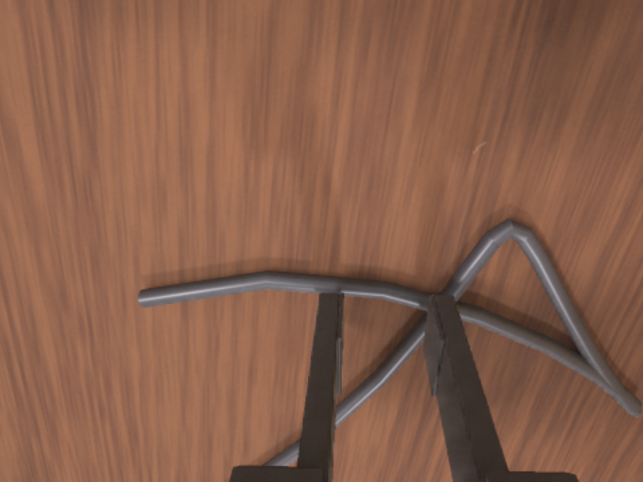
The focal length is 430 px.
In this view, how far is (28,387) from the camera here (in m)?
0.166

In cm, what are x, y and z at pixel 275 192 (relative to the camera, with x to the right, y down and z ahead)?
(-1.3, -1.4, 12.8)

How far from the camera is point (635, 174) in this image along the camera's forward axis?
0.119 m

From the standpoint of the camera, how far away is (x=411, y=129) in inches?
4.63

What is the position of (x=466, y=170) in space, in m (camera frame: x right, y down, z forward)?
(0.042, -0.020, 0.121)

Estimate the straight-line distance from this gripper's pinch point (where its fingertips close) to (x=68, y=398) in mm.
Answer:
124

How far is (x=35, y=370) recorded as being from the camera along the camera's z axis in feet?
0.533

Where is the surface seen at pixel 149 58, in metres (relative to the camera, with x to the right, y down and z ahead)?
(-0.044, -0.047, 0.115)

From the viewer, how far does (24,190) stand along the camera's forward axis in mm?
133

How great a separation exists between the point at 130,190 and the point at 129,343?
0.057m

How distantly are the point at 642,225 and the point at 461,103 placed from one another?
0.070 m

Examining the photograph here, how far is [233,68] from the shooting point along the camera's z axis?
0.114m

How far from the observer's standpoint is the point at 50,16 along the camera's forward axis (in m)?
0.112

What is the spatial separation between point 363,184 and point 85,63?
8.0 centimetres

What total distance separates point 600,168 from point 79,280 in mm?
164

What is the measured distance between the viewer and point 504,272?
0.442 ft

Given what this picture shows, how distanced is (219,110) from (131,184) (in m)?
0.035

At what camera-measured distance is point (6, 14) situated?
0.370 ft

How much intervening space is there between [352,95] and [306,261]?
5.2cm
